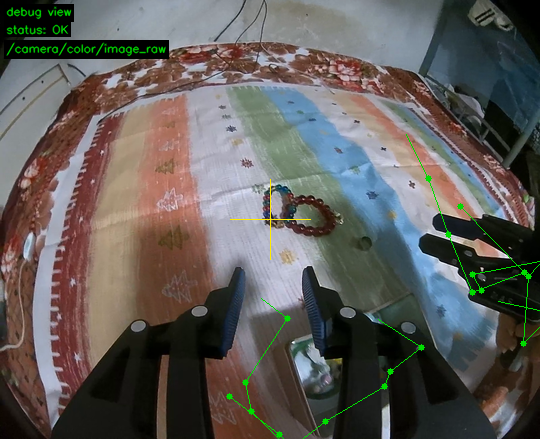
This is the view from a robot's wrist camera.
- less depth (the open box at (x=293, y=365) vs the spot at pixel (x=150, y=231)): the open box at (x=293, y=365)
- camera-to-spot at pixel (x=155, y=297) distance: 194 mm
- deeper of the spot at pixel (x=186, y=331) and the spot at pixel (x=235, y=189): the spot at pixel (x=235, y=189)
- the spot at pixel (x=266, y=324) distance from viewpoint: 199 mm
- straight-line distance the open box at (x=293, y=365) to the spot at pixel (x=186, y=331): 101 mm
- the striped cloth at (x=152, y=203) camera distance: 267 mm
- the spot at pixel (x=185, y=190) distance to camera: 287 mm
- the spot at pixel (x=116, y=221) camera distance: 241 mm
